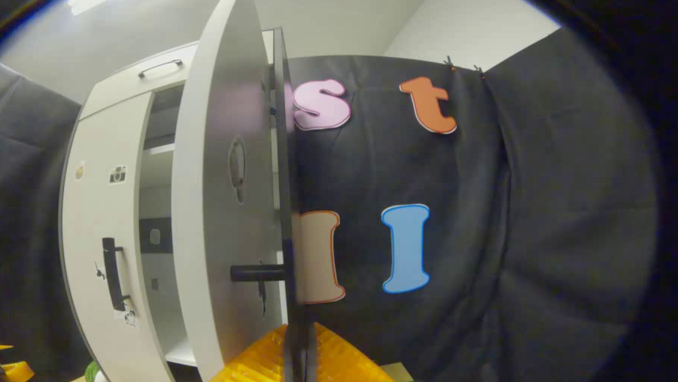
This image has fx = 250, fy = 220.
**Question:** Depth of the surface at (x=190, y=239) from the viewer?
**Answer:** Approximately 7.8 centimetres.

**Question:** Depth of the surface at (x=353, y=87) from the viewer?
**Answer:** Approximately 73.5 centimetres.

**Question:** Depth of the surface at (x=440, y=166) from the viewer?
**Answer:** Approximately 68.7 centimetres.

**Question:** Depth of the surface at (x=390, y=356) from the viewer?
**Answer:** Approximately 62.6 centimetres.

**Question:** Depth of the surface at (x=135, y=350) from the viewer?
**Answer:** Approximately 23.0 centimetres.

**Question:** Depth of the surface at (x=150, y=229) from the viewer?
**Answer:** Approximately 56.2 centimetres.

